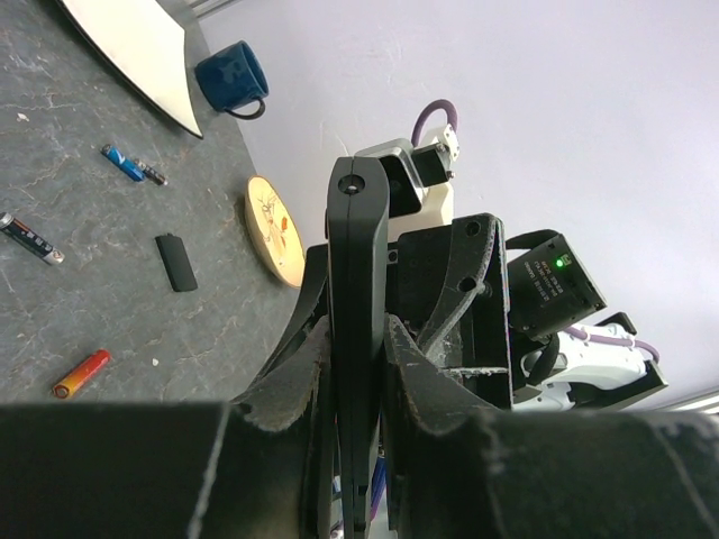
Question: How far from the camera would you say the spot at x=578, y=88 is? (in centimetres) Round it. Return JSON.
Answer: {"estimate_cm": 77}

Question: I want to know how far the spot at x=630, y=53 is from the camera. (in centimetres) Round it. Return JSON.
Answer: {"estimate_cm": 75}

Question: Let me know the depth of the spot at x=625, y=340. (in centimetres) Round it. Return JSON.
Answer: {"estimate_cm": 47}

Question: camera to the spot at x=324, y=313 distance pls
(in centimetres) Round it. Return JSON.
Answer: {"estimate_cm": 24}

